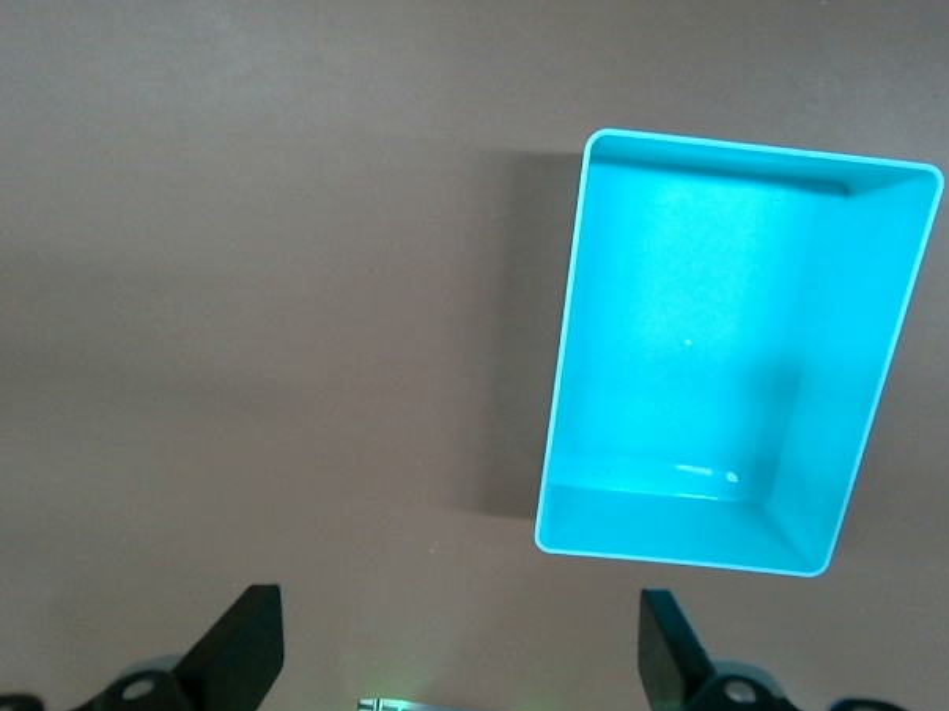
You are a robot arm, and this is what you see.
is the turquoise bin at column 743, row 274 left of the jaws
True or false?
False.
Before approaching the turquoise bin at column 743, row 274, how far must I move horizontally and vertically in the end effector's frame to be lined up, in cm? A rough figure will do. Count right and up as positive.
22, 11
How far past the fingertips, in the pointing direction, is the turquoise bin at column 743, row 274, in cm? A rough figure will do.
37
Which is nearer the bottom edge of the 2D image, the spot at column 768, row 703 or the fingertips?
The spot at column 768, row 703.
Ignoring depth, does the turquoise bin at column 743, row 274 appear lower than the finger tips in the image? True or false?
False.
